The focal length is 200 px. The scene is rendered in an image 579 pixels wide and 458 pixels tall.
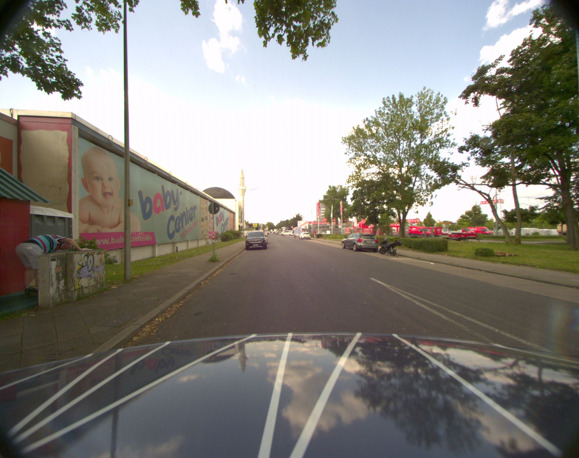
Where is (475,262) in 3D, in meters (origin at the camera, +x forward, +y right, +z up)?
(10.55, 9.59, -1.60)

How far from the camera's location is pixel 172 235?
66.4ft

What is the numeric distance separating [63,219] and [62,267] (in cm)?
253

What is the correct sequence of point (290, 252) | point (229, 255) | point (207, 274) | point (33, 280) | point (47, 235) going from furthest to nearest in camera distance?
1. point (290, 252)
2. point (229, 255)
3. point (207, 274)
4. point (47, 235)
5. point (33, 280)

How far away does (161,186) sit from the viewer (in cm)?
1828

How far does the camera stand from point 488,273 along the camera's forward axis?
26.3 ft

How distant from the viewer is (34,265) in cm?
374

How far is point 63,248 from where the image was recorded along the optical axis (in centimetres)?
444

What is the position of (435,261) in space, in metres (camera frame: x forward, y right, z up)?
(11.26, 8.04, -1.66)

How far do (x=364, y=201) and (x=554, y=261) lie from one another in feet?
85.0

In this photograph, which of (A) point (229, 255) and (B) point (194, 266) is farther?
(A) point (229, 255)

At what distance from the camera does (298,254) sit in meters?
14.1

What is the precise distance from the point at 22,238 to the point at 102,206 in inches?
349

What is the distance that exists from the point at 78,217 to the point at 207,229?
71.5 feet

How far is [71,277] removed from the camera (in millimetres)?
4168

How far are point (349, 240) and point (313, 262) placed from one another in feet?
24.3

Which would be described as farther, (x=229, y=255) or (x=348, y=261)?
(x=229, y=255)

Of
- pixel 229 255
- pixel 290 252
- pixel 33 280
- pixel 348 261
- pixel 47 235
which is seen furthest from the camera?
pixel 290 252

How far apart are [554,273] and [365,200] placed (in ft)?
110

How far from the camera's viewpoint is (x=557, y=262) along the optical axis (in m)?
9.36

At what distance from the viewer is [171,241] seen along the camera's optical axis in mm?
19913

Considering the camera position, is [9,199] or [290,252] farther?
[290,252]

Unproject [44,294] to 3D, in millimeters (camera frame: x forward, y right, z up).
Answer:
(3792, -4588, -1175)
